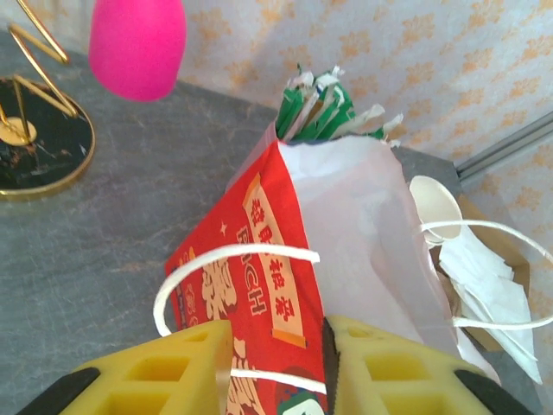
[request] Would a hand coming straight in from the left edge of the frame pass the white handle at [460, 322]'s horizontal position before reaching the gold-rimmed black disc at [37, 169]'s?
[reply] no
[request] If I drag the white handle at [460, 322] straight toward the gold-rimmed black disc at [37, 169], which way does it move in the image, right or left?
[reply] left
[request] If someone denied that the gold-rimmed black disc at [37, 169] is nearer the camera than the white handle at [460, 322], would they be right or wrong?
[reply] right
